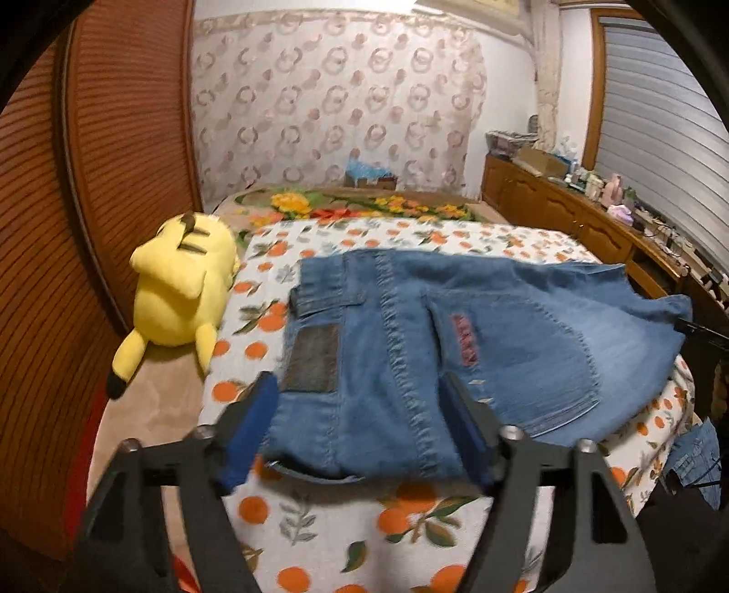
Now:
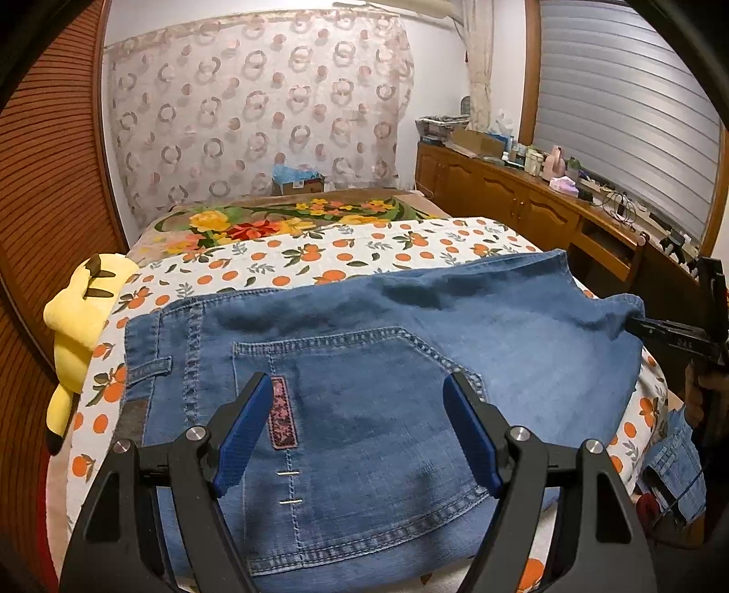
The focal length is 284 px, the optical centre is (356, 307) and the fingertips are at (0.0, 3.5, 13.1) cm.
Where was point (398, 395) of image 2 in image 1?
[537, 337]
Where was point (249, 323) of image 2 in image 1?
[433, 274]
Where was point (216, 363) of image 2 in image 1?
[411, 299]
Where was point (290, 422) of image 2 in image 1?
[473, 346]
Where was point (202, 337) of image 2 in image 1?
[395, 278]
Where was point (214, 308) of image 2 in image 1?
[402, 257]
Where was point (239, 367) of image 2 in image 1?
[431, 304]
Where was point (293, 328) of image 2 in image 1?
[463, 283]
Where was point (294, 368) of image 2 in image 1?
[470, 310]
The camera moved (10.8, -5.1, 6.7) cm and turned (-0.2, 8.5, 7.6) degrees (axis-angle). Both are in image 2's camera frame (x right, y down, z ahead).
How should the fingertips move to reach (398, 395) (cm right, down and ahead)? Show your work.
In image 1: (537, 337)
Lens distortion: too large to triangulate
Depth ≈ 18.0 cm
Right of the camera ≈ 2.8 cm
Down from the camera ≈ 5.8 cm
Offset = (right, down, depth) - fingertips = (2.8, 5.8, 18.0) - (0.0, 3.5, 13.1) = (2.8, 2.3, 4.9) cm
Would the fingertips close on that exact spot? no
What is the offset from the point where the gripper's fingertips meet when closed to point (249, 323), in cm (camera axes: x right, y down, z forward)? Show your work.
In image 1: (433, 274)
Lens distortion: small
With the camera's turn undone = (433, 274) rotated by (0.2, -8.5, -7.6) degrees = (384, 267)
Shift in x = 384 - 249 = 135 px
Pixels from centre = 384 - 356 = 28 px
Depth = (focal length · move right - pixels from centre · move ahead) / shift = (284 · 10.8 - 28 · 6.7) / 135 = (3067.2 - 187.6) / 135 = 2879.6 / 135 = 21.3 cm
Right of the camera ≈ -8.5 cm
Down from the camera ≈ 1.2 cm
Offset = (right, down, depth) - fingertips = (-8.5, 1.2, 21.3) - (0.0, 3.5, 13.1) = (-8.5, -2.3, 8.2) cm
Would the fingertips close on that exact spot? no
